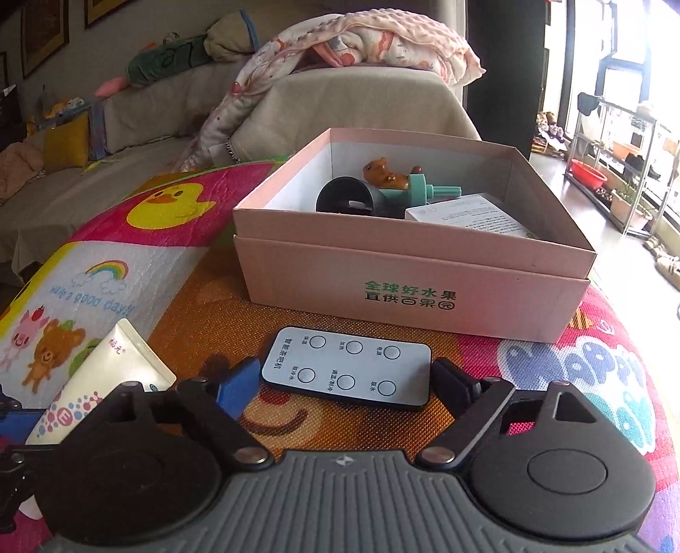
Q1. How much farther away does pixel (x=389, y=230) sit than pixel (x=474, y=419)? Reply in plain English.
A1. In this image, pixel (x=389, y=230) is behind pixel (x=474, y=419) by roughly 78 mm.

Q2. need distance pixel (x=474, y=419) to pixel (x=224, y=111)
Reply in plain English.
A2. The estimated distance from pixel (x=224, y=111) to pixel (x=474, y=419) is 532 mm.

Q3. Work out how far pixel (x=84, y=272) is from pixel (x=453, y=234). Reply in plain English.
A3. In the real scene, pixel (x=84, y=272) and pixel (x=453, y=234) are separated by 306 mm, point to point.

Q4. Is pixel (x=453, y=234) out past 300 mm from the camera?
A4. no

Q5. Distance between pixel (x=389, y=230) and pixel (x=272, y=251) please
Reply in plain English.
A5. Measured in 3D, the distance from pixel (x=389, y=230) to pixel (x=272, y=251) is 63 mm.

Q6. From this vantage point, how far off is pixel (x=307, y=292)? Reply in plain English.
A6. The distance between the lens and pixel (x=307, y=292) is 177 mm.

